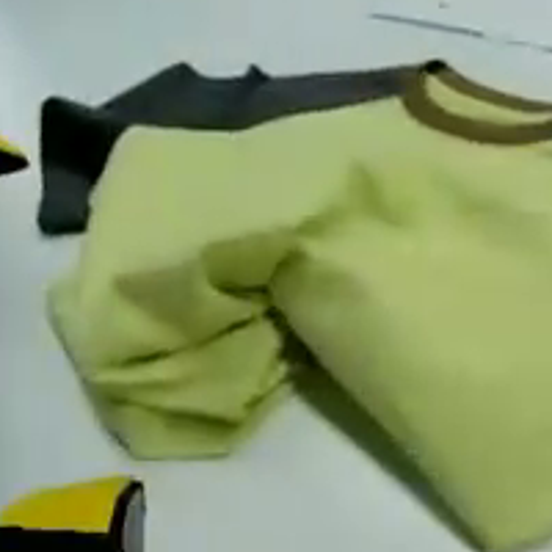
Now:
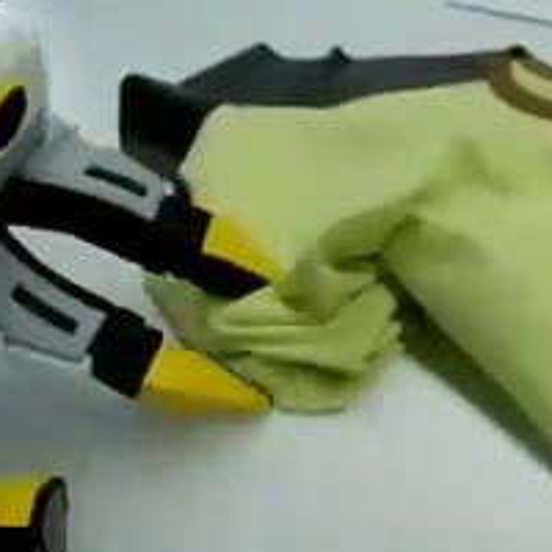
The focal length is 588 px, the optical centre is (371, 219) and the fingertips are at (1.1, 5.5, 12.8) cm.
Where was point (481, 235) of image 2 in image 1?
[371, 271]
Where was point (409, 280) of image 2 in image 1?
[295, 318]
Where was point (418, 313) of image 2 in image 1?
[305, 353]
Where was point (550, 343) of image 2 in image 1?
[441, 388]
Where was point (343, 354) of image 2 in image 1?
[225, 400]
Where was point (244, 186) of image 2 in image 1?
[143, 213]
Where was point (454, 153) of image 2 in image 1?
[353, 178]
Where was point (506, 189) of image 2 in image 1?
[406, 217]
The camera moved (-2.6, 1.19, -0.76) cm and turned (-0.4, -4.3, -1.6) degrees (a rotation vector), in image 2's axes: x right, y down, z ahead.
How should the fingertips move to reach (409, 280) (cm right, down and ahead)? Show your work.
Match in image 1: (295, 318)
Lens distortion: small
Corrected for the turn = (295, 318) rotated by (0.4, 4.3, 1.6) degrees = (337, 312)
Disparity in x = 337 - 409 = -72 px
Pixels from centre = 337 - 371 = -34 px
Depth = (focal length * move right - pixels from centre * move ahead) / disparity = (588 * (-2.6) - (-34) * (-0.76)) / (-72) = (-1528.8 - 25.84) / (-72) = -1554.64 / (-72) = 21.6 cm
Right of the camera = (x - centre x) * depth / focal length = (409 - 371) * 21.6 / 588 = 1.4 cm
Down from the camera = (y - centre y) * depth / focal length = (280 - 219) * 21.6 / 588 = 2.2 cm
Offset = (right, down, depth) - fingertips = (1.4, 2.2, 21.6) - (1.1, 5.5, 12.8) = (0.3, -3.3, 8.8) cm
Is that point where the fingertips would close? no
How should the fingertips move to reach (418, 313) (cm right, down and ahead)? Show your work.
Match in image 1: (305, 353)
Lens distortion: small
Corrected for the turn = (305, 353) rotated by (0.4, 4.3, 1.6) degrees = (346, 347)
Disparity in x = 346 - 418 = -72 px
Pixels from centre = 346 - 371 = -25 px
Depth = (focal length * move right - pixels from centre * move ahead) / disparity = (588 * (-2.6) - (-25) * (-0.76)) / (-72) = (-1528.8 - 19) / (-72) = -1547.8 / (-72) = 21.5 cm
Right of the camera = (x - centre x) * depth / focal length = (418 - 371) * 21.5 / 588 = 1.7 cm
Down from the camera = (y - centre y) * depth / focal length = (313 - 219) * 21.5 / 588 = 3.4 cm
Offset = (right, down, depth) - fingertips = (1.7, 3.4, 21.5) - (1.1, 5.5, 12.8) = (0.6, -2.1, 8.7) cm
Is that point where the fingertips would close? no
